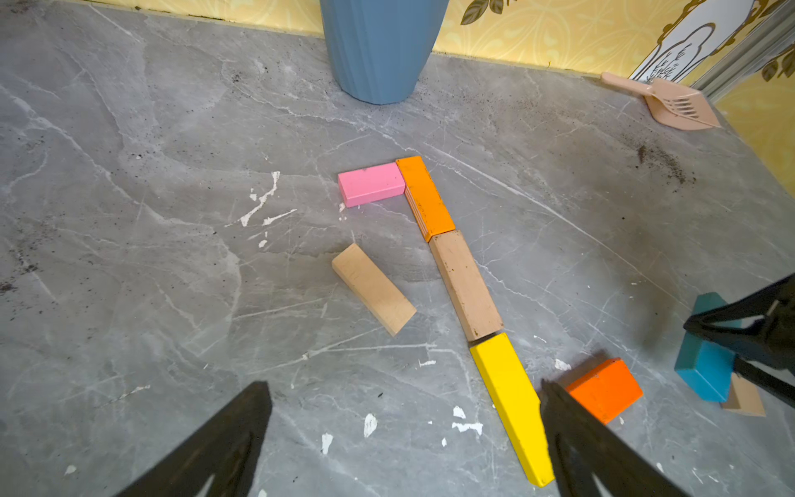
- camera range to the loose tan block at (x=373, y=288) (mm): 221
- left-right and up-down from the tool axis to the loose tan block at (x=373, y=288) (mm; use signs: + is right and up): -21, -44
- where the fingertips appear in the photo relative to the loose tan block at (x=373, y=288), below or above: below
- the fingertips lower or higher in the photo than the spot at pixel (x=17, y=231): lower
